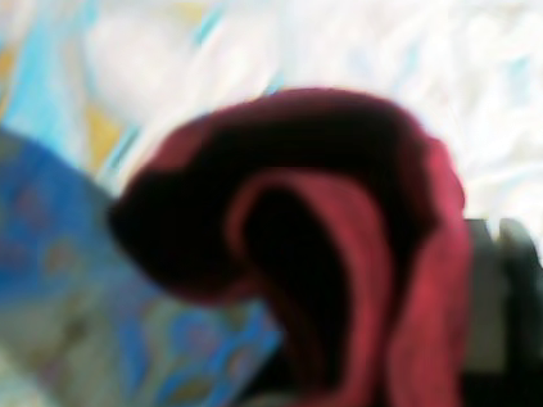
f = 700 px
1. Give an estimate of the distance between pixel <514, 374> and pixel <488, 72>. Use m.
The distance of pixel <514, 374> from pixel <488, 72> is about 0.280 m.
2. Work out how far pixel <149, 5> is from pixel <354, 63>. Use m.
The straight-line distance between pixel <149, 5> and pixel <354, 63> is 0.084 m.
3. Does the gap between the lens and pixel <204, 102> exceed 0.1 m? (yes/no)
Yes
